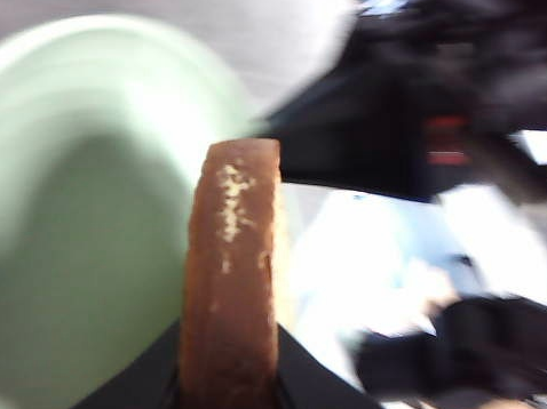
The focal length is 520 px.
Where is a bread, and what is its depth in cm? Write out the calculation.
Pixel: (228, 368)
Edge pixels: (183, 312), (275, 314)
Apparent span = √((275 − 183)² + (314 − 312)²) = 92 px
Actual span ≈ 1.6 cm
Distance = focal length × actual span ÷ apparent span = 520 × 1.6 ÷ 92 = 9.0 cm
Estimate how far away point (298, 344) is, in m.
0.105
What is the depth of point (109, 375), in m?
0.217
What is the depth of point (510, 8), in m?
0.216
